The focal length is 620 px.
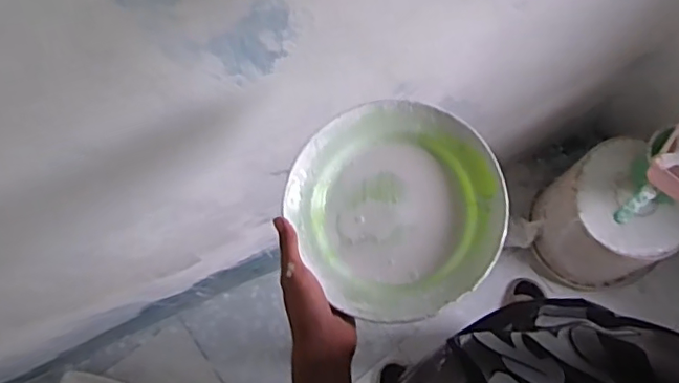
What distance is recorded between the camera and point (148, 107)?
66.4cm

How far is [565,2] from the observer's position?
118.7 cm

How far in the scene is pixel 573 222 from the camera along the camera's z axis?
133.3 cm

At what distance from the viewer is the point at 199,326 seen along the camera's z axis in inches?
63.66

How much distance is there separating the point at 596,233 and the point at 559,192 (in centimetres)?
17.3

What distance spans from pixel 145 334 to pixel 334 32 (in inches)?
47.92

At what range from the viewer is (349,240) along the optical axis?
64.1cm

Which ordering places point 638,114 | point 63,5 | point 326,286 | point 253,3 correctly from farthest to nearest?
point 638,114
point 326,286
point 253,3
point 63,5

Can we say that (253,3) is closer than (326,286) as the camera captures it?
Yes

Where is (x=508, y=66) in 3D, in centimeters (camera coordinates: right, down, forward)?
(34.4, -25.3, 122.3)

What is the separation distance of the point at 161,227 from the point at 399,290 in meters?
0.527

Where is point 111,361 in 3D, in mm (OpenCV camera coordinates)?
(-568, 424, 1618)

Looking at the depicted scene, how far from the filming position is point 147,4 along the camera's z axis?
1.643 feet

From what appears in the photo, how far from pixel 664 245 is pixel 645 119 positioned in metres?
0.315

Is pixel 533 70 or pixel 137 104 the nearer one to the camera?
pixel 137 104

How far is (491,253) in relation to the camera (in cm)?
58.9

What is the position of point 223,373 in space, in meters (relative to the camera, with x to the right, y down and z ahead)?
(-0.292, 0.461, 1.626)

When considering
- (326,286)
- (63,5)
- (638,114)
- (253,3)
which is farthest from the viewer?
(638,114)

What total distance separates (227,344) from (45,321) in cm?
49.4

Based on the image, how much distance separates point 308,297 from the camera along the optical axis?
0.571m

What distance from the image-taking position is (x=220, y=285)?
163.3cm

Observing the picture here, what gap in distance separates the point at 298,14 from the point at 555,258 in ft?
3.802

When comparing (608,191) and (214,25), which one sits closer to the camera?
(214,25)
